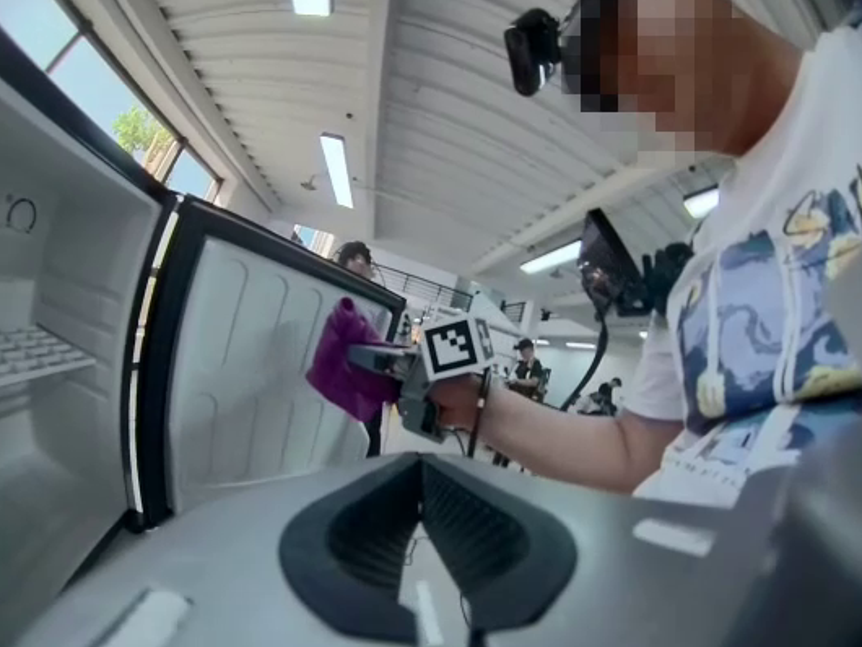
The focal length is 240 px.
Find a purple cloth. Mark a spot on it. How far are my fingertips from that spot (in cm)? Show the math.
Where the fingertips would meet: pixel (433, 446), depth ≈ 11.0 cm
Purple cloth: pixel (348, 386), depth ≈ 32.5 cm
Ahead = object depth - fingertip depth = 32.5 - 11.0 = 21.5 cm
Right of the fingertips ≈ -10.2 cm
Down from the fingertips ≈ 1.8 cm
Straight-line distance = sqrt(ahead^2 + right^2 + down^2) = sqrt(21.5^2 + (-10.2)^2 + 1.8^2) = 23.9 cm
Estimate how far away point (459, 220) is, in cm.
294.0
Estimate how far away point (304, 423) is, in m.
0.368
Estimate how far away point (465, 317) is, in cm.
26.4
